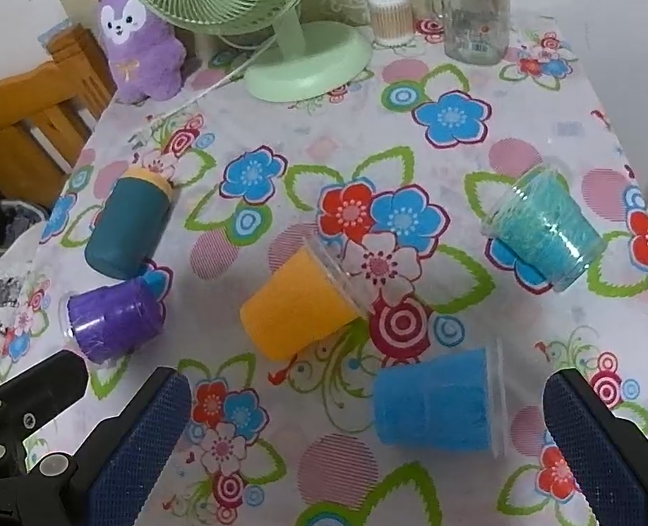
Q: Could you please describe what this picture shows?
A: Several colourful cups lie on their sides on a floral tablecloth, with a green fan and a purple plush toy at the back and a gripper's black fingers in the foreground.
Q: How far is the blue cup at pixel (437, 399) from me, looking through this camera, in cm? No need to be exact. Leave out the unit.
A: 24
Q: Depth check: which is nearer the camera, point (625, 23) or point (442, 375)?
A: point (442, 375)
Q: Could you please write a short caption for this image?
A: A gripper reaches toward colourful cups on a flowery tablecloth.
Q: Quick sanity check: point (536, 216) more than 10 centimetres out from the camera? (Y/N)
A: Y
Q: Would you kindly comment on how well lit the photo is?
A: Evenly lit, with soft light
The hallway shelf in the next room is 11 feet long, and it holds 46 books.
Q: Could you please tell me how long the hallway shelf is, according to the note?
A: The hallway shelf is 11 feet long.
